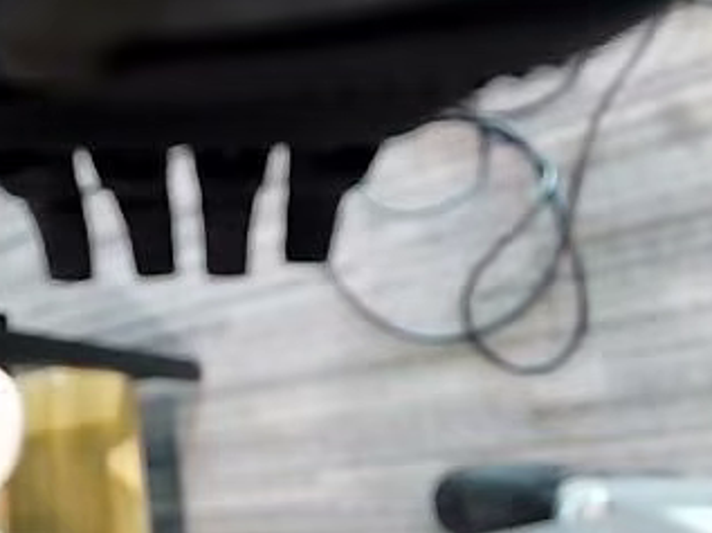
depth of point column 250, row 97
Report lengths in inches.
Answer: 2.5 inches, roughly.
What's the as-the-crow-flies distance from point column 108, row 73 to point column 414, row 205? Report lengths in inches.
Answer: Roughly 22.0 inches.
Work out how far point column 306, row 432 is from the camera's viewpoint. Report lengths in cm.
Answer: About 61.5 centimetres.
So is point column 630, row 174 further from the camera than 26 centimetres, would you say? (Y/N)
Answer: Y.
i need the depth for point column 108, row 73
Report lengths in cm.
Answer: 5.7 centimetres from the camera.
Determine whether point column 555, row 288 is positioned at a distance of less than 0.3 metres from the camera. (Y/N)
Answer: N.
